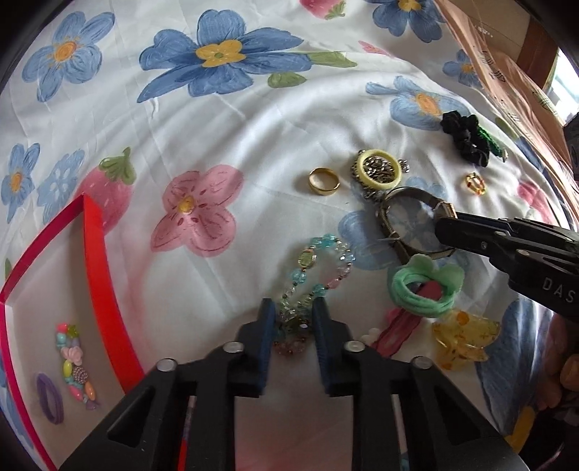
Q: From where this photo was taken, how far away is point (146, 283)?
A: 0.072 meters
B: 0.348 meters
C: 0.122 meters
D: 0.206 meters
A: C: 0.122 meters
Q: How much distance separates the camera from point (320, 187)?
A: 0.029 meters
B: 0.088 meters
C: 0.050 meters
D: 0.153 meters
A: D: 0.153 meters
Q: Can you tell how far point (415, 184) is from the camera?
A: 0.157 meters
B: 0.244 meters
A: A: 0.157 meters
